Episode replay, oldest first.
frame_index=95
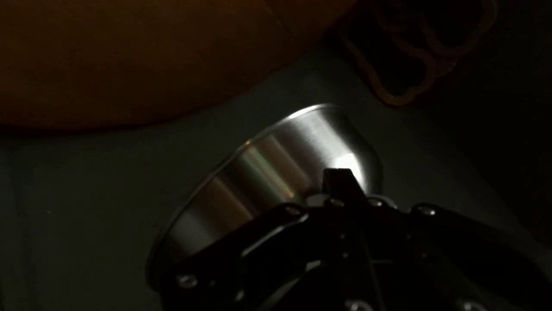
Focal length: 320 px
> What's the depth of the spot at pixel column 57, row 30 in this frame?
Approximately 539mm.
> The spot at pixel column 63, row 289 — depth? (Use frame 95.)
About 607mm.
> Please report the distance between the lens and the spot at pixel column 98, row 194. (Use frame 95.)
Approximately 721mm.
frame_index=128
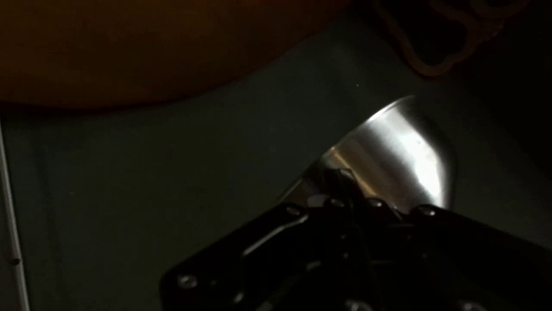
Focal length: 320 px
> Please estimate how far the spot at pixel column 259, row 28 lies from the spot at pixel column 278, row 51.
Best guess: 116mm.
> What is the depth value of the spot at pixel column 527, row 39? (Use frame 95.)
It's 966mm away.
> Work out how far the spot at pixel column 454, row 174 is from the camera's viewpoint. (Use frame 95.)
Depth: 1165mm.
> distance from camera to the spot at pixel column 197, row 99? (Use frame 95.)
It's roughly 863mm from the lens.
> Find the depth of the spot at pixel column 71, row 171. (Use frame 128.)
Roughly 677mm.
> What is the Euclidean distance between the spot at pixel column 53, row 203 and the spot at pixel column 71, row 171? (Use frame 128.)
Roughly 73mm.
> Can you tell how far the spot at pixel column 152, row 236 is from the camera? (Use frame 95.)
Roughly 717mm.
